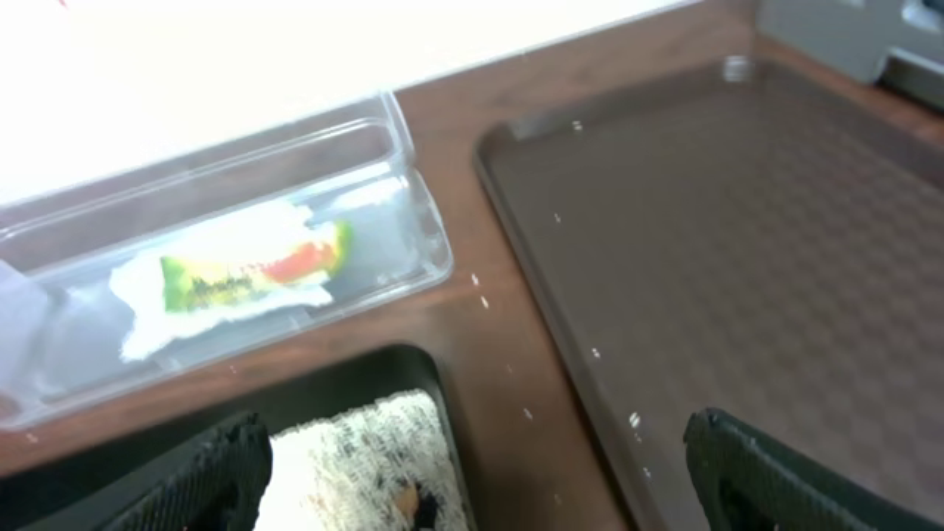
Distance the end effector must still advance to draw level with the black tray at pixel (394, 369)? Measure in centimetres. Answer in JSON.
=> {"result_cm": 14.8}
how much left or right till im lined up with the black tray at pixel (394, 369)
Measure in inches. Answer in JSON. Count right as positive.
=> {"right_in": -1.8}
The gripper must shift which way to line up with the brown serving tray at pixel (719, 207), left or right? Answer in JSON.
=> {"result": "right"}
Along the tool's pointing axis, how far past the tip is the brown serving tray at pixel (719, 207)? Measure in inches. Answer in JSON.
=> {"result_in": 10.1}
